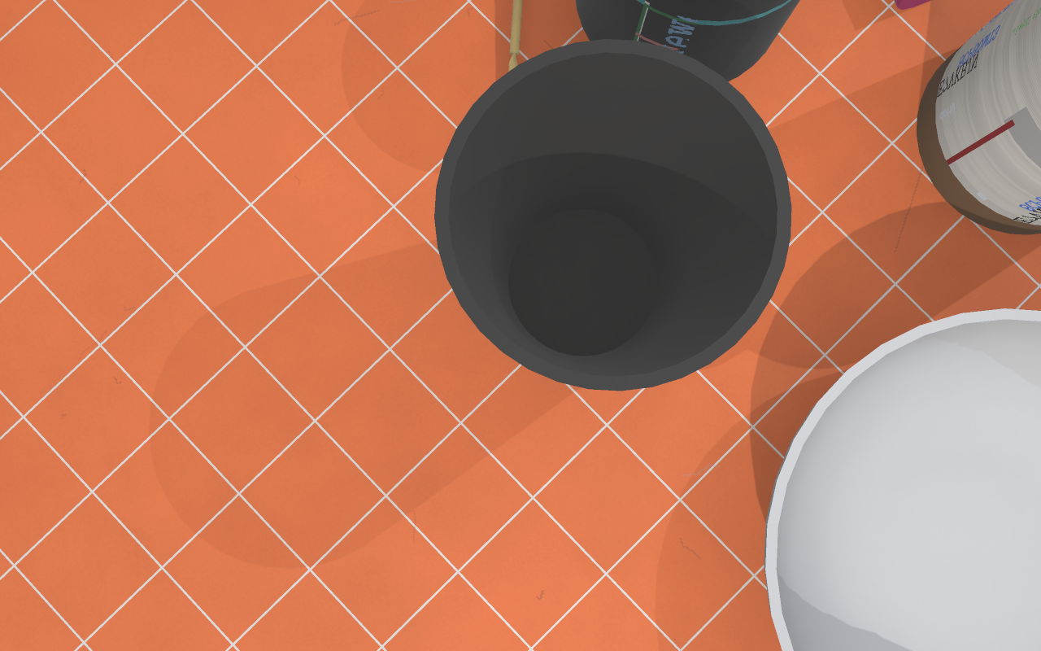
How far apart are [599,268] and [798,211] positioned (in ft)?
0.220

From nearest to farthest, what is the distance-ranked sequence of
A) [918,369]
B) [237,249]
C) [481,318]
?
[481,318]
[918,369]
[237,249]

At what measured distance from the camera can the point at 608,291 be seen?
313 mm

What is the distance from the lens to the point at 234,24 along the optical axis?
12.81 inches

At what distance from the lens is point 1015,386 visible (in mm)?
302

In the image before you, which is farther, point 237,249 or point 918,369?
point 237,249

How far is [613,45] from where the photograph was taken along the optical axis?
213 millimetres

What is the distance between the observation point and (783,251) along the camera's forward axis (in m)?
0.209

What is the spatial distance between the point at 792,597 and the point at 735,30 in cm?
16.1

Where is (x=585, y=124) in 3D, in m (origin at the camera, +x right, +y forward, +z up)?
(0.016, 0.249, 0.050)

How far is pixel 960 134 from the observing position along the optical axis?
0.293m

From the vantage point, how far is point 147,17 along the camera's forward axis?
32.6 cm

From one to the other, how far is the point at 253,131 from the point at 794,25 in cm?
17.9

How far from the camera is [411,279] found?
31.7cm

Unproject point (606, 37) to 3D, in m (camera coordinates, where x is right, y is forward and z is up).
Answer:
(0.026, 0.302, 0.087)

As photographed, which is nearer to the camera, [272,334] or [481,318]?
[481,318]

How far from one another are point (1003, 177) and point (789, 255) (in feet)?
0.213

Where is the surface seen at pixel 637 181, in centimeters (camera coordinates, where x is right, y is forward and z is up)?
(3.3, 28.0, 4.1)

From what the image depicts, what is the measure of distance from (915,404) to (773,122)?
9.9cm

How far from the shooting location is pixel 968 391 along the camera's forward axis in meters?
0.305

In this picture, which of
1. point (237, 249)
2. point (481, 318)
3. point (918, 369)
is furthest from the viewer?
point (237, 249)

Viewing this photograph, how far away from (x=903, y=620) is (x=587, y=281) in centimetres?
14.1

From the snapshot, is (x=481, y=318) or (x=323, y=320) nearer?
(x=481, y=318)
